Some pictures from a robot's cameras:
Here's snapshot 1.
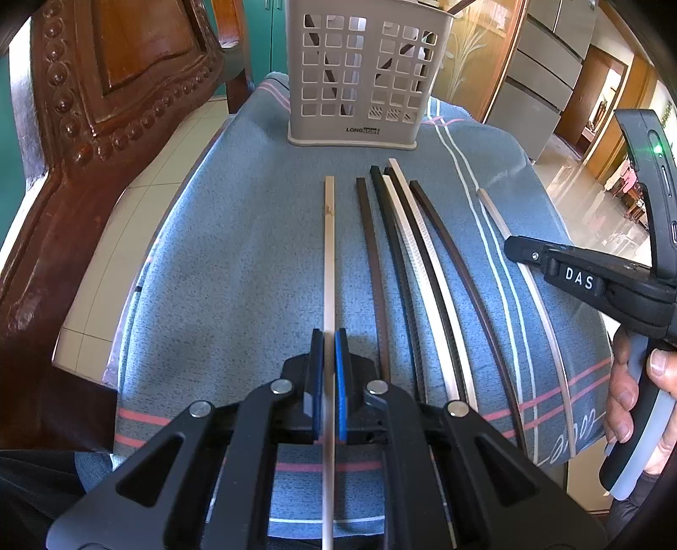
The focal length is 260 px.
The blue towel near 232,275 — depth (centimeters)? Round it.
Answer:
~14 cm
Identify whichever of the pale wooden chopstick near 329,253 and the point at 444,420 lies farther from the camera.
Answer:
the pale wooden chopstick near 329,253
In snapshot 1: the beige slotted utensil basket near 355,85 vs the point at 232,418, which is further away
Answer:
the beige slotted utensil basket near 355,85
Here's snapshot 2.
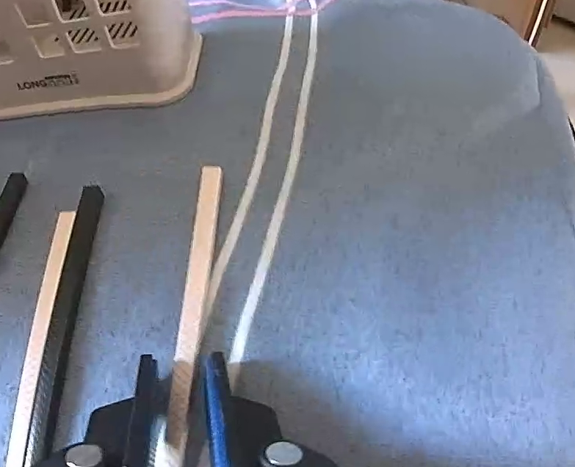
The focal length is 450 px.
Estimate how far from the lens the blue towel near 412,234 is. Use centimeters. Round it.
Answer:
~15 cm
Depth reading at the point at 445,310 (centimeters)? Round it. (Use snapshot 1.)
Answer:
~14 cm
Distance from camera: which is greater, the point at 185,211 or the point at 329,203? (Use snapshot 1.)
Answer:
the point at 329,203
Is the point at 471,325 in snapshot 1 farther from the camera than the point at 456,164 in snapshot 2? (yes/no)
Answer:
no
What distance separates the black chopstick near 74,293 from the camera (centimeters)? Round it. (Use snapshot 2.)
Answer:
~13 cm
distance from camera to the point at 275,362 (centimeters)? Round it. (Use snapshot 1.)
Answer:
~12 cm
